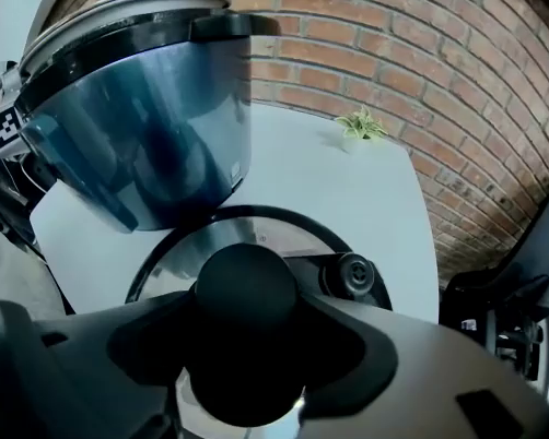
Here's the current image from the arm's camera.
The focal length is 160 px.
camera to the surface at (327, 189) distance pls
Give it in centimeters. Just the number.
24.7

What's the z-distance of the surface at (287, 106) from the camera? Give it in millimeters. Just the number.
403

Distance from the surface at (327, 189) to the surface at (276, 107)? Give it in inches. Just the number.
12.4

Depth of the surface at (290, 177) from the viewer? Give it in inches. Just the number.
9.9

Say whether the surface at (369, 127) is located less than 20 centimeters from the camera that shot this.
no

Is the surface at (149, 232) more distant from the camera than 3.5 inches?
yes

